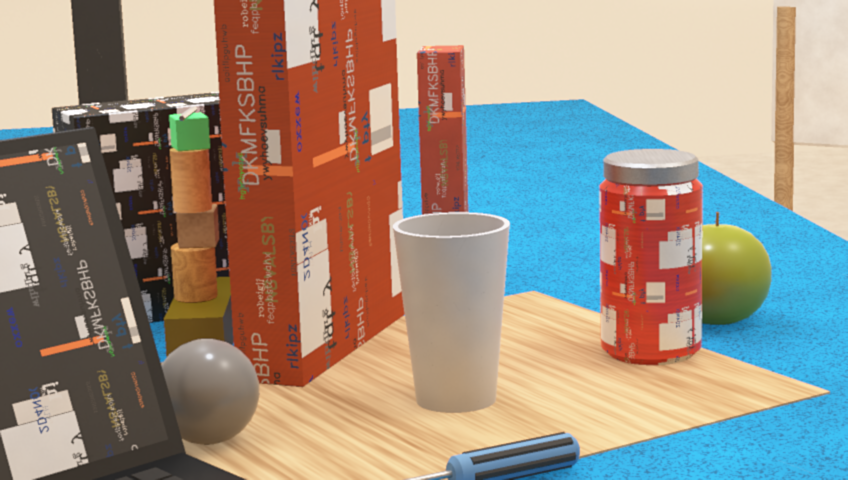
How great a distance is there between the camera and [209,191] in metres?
1.156

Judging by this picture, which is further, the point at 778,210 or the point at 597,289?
the point at 778,210

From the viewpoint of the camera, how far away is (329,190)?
1.103m

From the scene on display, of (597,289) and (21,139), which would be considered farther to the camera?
(597,289)

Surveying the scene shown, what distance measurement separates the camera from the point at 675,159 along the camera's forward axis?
1.087m

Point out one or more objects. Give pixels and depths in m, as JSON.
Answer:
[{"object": "screwdriver", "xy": [512, 459], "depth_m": 0.896}, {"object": "cylinder", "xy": [194, 274], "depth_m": 1.159}]

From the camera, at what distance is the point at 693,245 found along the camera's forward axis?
3.577 feet

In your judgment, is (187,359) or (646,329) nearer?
(187,359)

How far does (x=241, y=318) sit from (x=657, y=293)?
0.277 meters

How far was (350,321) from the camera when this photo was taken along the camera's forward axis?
114.8cm

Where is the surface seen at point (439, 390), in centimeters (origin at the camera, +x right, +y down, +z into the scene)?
(1.0, 9.4, 101.7)

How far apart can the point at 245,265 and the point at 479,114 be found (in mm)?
1227

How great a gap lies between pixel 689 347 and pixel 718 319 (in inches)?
3.31

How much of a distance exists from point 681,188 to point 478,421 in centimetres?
21.3

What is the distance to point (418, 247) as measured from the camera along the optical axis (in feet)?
3.256

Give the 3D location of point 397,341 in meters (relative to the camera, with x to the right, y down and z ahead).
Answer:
(-0.019, 0.073, 1.179)

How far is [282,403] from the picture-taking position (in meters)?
1.049

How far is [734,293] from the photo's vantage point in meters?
1.163
